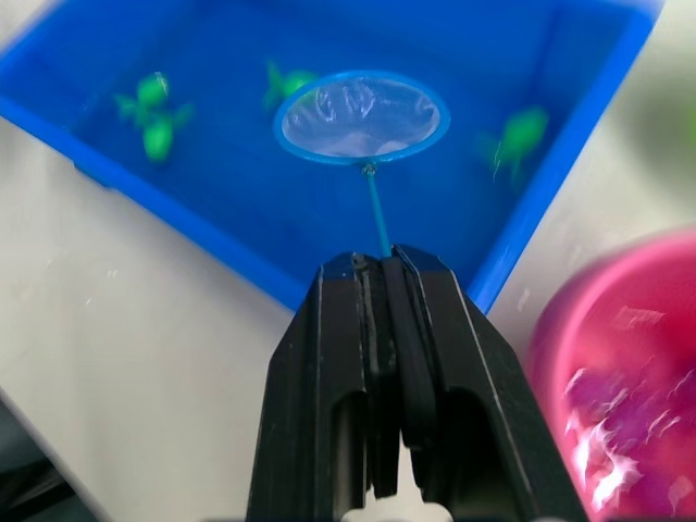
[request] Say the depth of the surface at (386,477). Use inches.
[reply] 2.6 in
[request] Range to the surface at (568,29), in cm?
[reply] 19.9 cm
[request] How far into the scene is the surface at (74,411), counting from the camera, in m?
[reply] 0.244 m
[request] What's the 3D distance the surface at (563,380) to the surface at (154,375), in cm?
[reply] 20.6 cm
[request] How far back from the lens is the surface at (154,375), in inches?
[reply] 9.3 in
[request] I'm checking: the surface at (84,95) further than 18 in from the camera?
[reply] no
